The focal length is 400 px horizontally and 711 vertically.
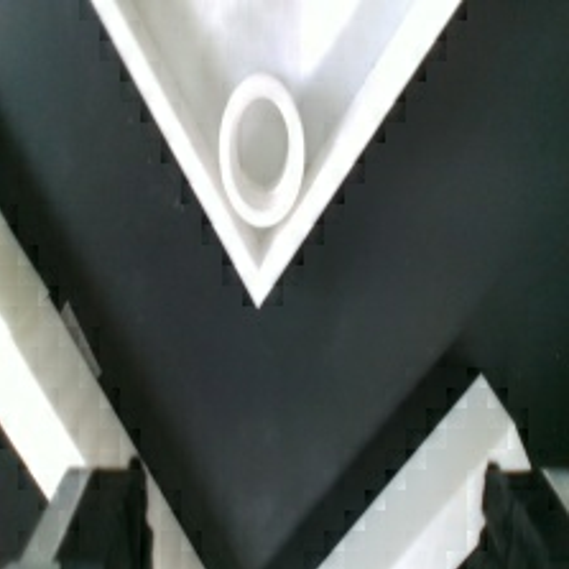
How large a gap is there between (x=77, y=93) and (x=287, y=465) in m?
0.139

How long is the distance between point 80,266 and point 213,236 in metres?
0.062

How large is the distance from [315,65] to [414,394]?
104 millimetres

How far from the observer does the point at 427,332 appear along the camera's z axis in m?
0.199

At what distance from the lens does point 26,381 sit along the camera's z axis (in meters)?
0.166

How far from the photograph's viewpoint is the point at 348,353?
0.200 meters

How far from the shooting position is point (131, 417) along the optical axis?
0.662ft

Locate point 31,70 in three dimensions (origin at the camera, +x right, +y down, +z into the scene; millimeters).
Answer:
(-108, -52, 174)

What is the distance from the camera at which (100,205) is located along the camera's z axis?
0.185 m

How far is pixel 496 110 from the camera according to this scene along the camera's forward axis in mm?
182

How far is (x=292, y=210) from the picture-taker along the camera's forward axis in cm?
16.8

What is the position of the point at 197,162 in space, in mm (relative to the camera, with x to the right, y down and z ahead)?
(-33, -27, 155)

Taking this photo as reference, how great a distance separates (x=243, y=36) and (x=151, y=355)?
9.5cm

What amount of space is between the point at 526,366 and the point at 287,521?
131 millimetres

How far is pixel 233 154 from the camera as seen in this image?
16.9 centimetres

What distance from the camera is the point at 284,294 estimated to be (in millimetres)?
194

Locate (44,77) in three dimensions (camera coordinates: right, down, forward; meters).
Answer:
(-0.103, -0.050, 0.175)

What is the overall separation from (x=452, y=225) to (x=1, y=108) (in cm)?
20.5
